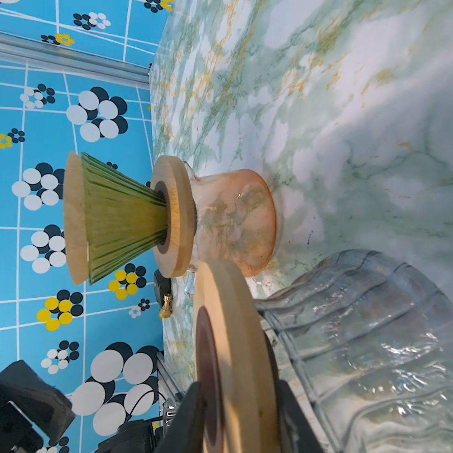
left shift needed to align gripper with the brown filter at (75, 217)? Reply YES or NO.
YES
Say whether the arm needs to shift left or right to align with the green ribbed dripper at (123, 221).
left
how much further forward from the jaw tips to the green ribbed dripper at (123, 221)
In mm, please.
119
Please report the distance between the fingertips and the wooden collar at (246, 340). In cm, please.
2.4
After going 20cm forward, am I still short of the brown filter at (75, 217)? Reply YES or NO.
NO
